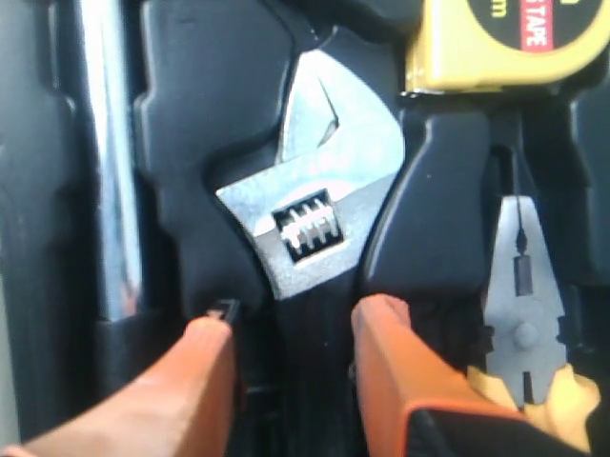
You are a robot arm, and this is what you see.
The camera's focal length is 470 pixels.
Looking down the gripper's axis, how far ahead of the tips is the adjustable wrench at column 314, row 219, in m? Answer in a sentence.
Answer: Looking down the gripper's axis, the fingertips are behind the adjustable wrench at column 314, row 219 by 0.006 meters.
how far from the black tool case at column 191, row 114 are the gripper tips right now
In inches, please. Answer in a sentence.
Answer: The gap between the jaw tips and the black tool case at column 191, row 114 is about 2.4 inches.
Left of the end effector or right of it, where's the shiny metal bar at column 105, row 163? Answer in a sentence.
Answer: Measured against the claw, the shiny metal bar at column 105, row 163 lies left.
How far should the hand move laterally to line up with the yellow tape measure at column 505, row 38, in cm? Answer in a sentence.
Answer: For the fingers to line up with the yellow tape measure at column 505, row 38, the hand should shift 4.9 centimeters to the right.
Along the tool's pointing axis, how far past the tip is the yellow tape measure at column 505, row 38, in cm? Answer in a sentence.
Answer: The along-axis distance from the fingertips to the yellow tape measure at column 505, row 38 works out to 1.8 centimeters.
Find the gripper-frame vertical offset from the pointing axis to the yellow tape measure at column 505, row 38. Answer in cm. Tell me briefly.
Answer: Shift 7.0 centimeters up.
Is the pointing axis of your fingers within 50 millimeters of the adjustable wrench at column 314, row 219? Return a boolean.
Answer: True
